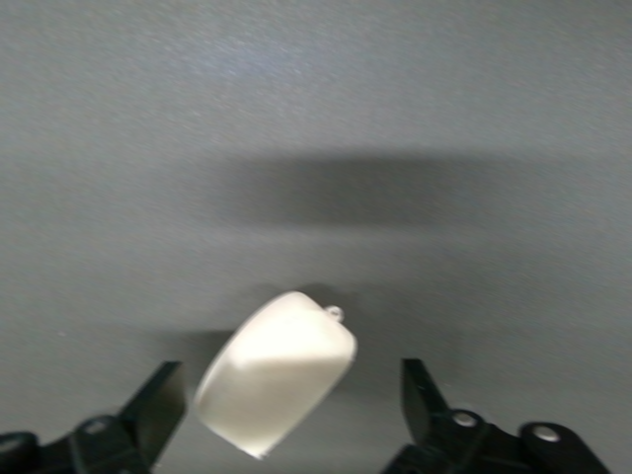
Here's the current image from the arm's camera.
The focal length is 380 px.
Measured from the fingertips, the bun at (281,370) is 2.7 centimeters away.
